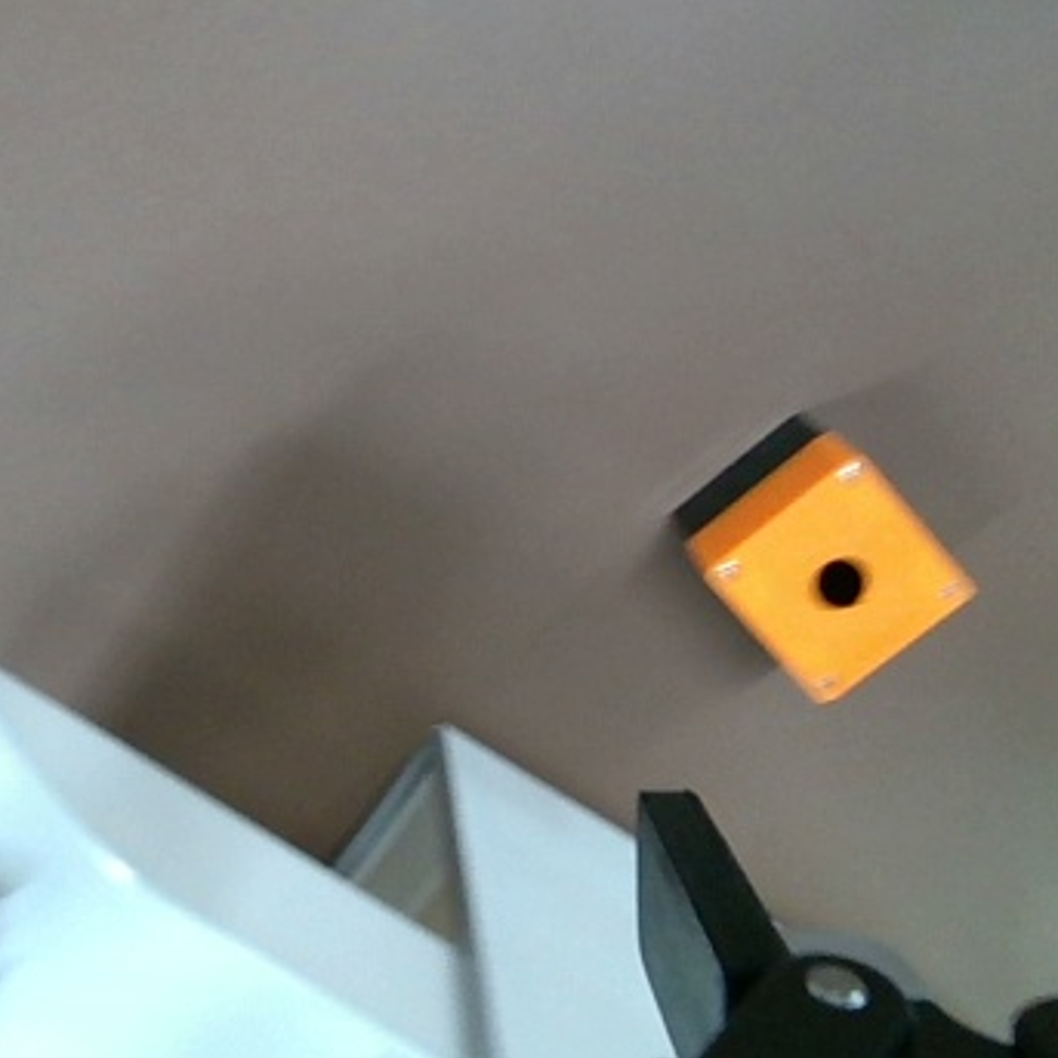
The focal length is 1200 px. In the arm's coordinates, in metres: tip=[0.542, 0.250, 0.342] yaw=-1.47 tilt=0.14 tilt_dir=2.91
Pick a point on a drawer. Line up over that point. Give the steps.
Drawer: at (208, 905)
Spot straight below the gripper: (368, 325)
Error right in the picture ≈ -0.042 m
Error up in the picture ≈ -0.132 m
Picture right, in the arm's axes = (cos(yaw), sin(yaw)) = (cos(-1.47), sin(-1.47)) = (0.101, -0.995)
Picture up, in the arm's axes = (-sin(yaw), cos(yaw)) = (0.995, 0.101)
Move = error right * picture right + error up * picture up = -0.042 * (0.101, -0.995) + (-0.132) * (0.995, 0.101) = (-0.136, 0.028) m
Target = tip + move = (0.542, 0.250) + (-0.136, 0.028) = (0.406, 0.278) m
Length of the move = sqrt((-0.136)^2 + 0.028^2) = 0.139 m
Lined up before the move (within 0.02 m)? 0.139 >= 0.02, so no
